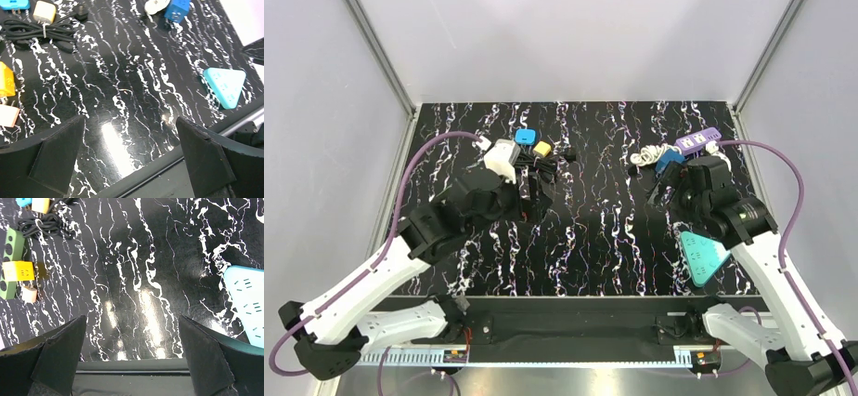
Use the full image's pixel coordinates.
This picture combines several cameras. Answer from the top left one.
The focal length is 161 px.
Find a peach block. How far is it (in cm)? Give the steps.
Location: (8, 115)
Edge pixels: (9, 106), (9, 127)
Span in pixels = 127 - 106 = 21 px
Physical span ≈ 4.4 cm
Distance from the camera = focal length * physical span / span in pixels = 161 * 4.4 / 21 = 33.7 cm
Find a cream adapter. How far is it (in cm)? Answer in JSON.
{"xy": [44, 11], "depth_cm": 40.5}
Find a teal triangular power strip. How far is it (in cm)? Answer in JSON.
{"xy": [225, 85], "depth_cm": 51.8}
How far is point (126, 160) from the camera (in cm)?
41.4
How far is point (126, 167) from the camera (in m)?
0.410
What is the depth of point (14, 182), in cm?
6.3
